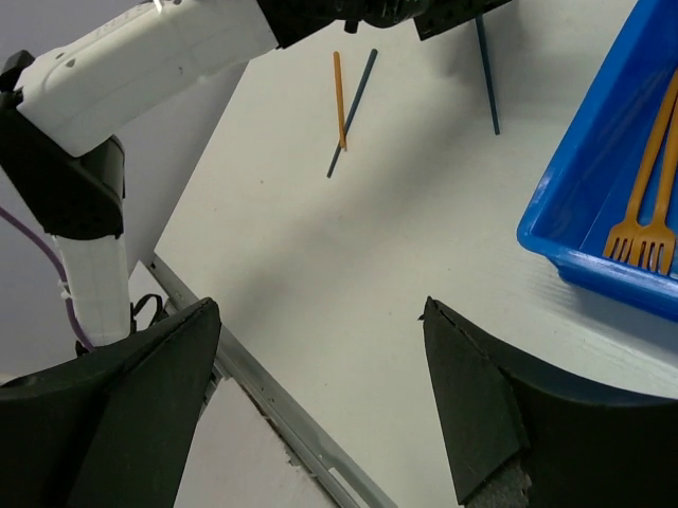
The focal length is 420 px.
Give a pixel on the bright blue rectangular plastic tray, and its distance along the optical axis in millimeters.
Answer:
(572, 249), 237 millimeters

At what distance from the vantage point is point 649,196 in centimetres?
28.8

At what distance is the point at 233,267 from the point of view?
2.025ft

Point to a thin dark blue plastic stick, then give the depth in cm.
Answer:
(353, 111), 54.6 cm

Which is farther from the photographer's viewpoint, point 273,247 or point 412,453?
point 273,247

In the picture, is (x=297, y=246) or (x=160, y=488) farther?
(x=297, y=246)

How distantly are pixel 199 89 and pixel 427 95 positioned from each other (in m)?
0.536

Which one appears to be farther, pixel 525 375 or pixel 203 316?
pixel 203 316

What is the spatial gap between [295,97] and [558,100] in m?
0.414

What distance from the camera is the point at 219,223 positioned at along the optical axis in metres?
0.685

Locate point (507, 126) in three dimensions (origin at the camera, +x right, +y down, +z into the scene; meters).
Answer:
(0.159, -0.126, 0.388)

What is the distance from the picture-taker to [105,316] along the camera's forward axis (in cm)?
45.3

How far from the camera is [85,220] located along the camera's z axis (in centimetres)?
35.3

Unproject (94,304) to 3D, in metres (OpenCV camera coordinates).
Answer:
(-0.258, 0.046, 0.434)

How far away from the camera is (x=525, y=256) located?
33.8 centimetres

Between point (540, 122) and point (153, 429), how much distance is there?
0.388 m

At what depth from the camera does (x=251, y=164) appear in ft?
2.230

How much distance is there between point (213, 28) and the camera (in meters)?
0.281

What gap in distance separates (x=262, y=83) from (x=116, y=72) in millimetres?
504
